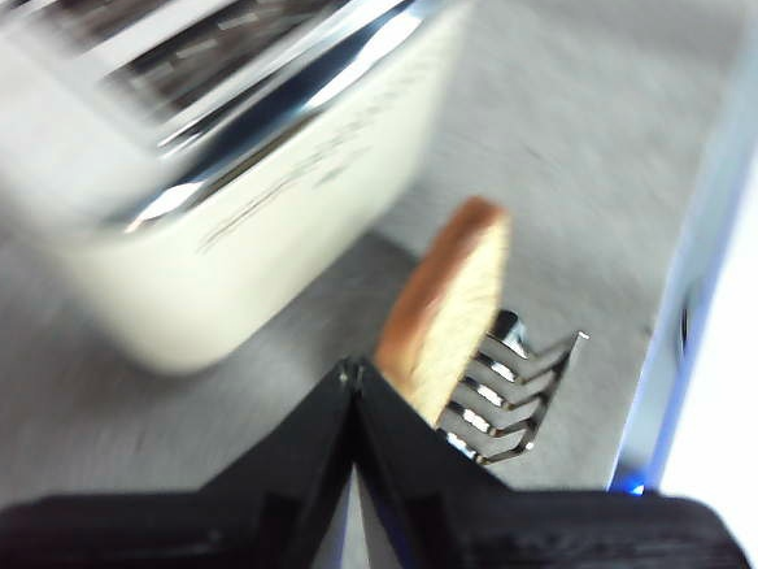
Which border of the image, right or left, is nearer to the rack at pixel (x=513, y=379)?
right
If every pixel's x were replaced by width minus x, which side would the rack at pixel (x=513, y=379) land on, right or left?
left
Is the left half of the image free of the toaster at pixel (x=226, y=192)?
no
